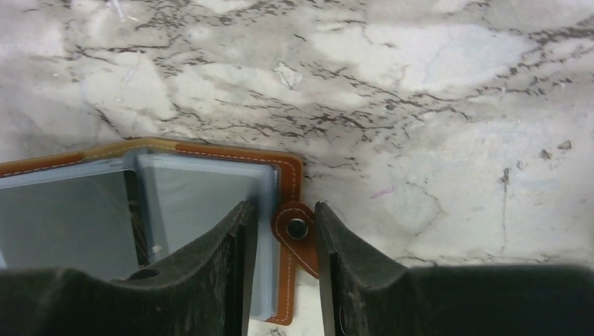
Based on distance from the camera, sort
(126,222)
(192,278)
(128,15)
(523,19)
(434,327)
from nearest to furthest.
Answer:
(434,327), (192,278), (523,19), (128,15), (126,222)

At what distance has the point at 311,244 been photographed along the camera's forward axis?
0.527ft

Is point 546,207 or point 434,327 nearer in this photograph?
point 434,327

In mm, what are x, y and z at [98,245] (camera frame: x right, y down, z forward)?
(-94, 37, 159)

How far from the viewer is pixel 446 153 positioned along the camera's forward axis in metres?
0.139

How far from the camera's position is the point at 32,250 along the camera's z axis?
14.3 cm

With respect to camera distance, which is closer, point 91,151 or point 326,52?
point 326,52

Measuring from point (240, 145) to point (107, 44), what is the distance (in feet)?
0.231

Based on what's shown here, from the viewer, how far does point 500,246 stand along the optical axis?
0.501ft

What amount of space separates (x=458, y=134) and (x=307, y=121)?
0.061 metres

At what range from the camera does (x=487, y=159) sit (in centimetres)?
13.7

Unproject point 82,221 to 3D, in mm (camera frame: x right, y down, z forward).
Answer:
(-97, 24, 151)

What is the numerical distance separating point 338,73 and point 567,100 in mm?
85

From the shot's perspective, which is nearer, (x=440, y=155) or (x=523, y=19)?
(x=523, y=19)

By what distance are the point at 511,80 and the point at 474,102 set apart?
0.014m

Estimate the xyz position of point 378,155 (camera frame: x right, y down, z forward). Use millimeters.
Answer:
(35, -5, 144)

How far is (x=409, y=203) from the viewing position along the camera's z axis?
15.1cm

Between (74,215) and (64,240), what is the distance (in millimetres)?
13

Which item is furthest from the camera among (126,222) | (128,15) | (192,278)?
(126,222)

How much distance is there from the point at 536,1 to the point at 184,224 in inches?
6.78

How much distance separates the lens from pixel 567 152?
5.15 inches

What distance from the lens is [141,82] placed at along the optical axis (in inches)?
5.80

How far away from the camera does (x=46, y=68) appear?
152 mm
